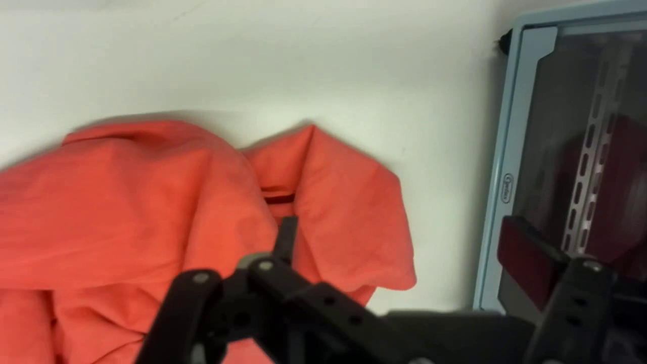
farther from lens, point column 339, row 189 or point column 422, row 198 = point column 422, row 198
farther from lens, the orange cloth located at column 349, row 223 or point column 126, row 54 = orange cloth located at column 349, row 223
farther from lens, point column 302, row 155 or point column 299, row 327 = point column 302, row 155
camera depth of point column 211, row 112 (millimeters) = 268
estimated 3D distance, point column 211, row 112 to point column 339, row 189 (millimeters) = 111
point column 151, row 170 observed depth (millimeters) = 242
